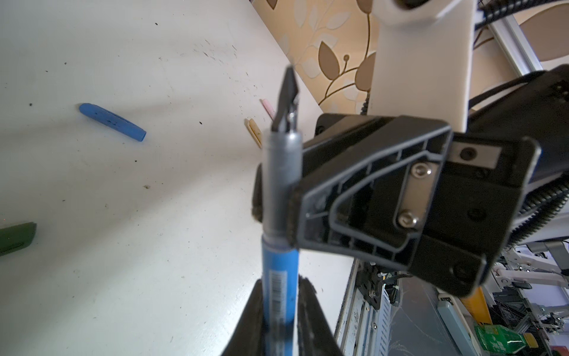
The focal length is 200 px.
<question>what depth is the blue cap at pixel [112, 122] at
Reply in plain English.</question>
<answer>The estimated depth of the blue cap at pixel [112, 122] from the camera is 214 millimeters.</answer>
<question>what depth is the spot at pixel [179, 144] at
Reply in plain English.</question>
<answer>The estimated depth of the spot at pixel [179, 144] from the camera is 267 millimeters.</answer>
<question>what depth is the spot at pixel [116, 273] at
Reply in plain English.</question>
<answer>The estimated depth of the spot at pixel [116, 273] from the camera is 177 millimeters.</answer>
